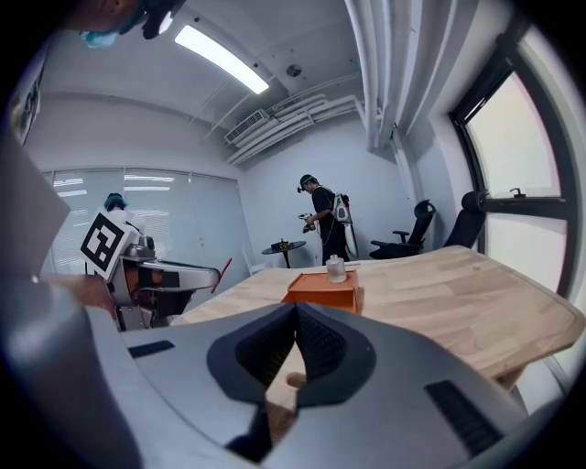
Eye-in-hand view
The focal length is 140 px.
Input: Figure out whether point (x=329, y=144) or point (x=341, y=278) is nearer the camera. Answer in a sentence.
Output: Point (x=341, y=278) sits closer.
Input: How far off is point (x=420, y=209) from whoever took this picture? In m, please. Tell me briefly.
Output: Roughly 1.07m.
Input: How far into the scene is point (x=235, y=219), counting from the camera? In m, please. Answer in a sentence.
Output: Point (x=235, y=219) sits about 2.75m away.
